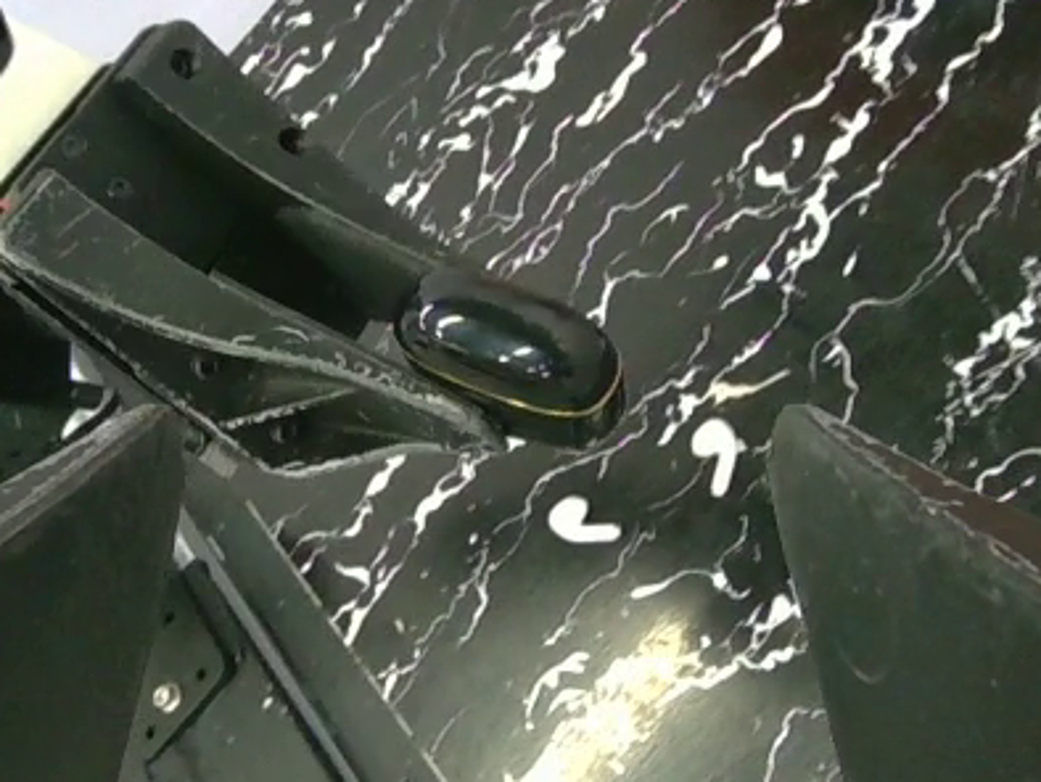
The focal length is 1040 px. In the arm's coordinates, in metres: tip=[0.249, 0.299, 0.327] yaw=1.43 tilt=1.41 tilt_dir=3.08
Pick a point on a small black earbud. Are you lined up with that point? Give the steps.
Small black earbud: pixel (519, 355)
Going straight down, the gripper lands at: (868, 701)
Offset right in the picture ≈ -0.018 m
Offset up in the picture ≈ 0.039 m
Picture right, in the arm's axes = (cos(yaw), sin(yaw)) = (cos(1.43), sin(1.43)) = (0.140, 0.990)
Picture up, in the arm's axes = (-sin(yaw), cos(yaw)) = (-0.990, 0.140)
Move = offset right * picture right + offset up * picture up = -0.018 * (0.140, 0.990) + 0.039 * (-0.990, 0.140) = (-0.041, -0.012) m
Goal = tip + move = (0.249, 0.299) + (-0.041, -0.012) = (0.208, 0.287) m
Distance to move = sqrt((-0.041)^2 + (-0.012)^2) = 0.043 m
Lined up (within 0.02 m)? 0.043 >= 0.02, so no
